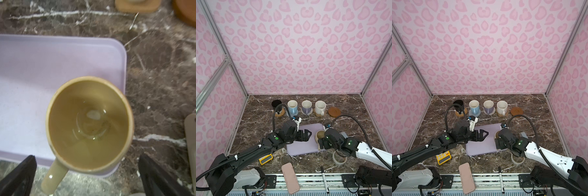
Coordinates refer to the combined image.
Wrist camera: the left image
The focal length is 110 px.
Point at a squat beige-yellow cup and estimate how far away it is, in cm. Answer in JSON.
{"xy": [89, 123], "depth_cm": 18.2}
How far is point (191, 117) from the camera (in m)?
0.165
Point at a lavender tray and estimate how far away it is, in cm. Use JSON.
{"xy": [7, 101], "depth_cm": 21.5}
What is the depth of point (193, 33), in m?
0.206
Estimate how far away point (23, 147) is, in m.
0.195
